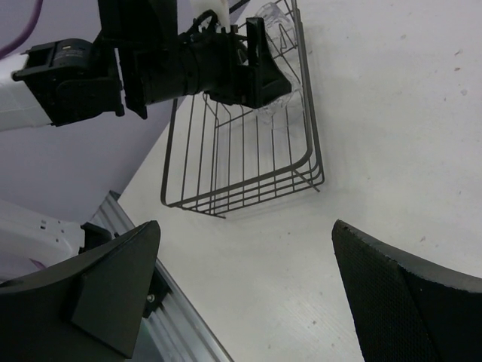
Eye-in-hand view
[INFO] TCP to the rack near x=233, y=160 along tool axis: 31 cm
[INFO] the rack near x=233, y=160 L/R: Left
